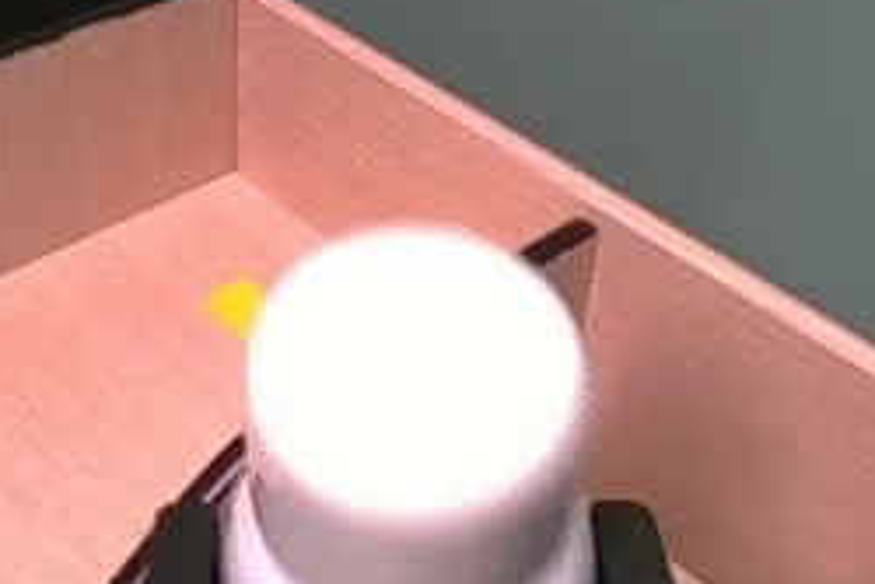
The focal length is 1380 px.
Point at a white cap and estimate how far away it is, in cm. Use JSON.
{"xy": [414, 358], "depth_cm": 13.3}
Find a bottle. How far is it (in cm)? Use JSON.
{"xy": [407, 526], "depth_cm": 12.3}
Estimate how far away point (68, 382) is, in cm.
28.2
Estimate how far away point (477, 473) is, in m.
0.123
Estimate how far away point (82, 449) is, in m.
0.267
